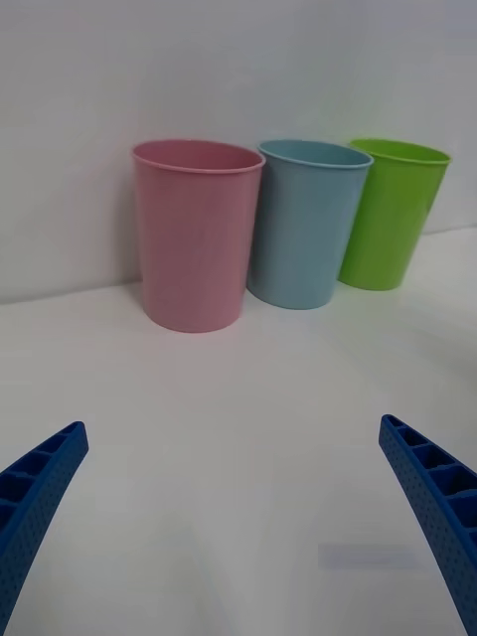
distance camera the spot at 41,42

43.0 cm

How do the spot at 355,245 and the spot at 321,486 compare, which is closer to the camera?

the spot at 321,486

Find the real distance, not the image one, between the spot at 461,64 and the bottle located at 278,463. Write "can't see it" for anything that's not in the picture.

can't see it

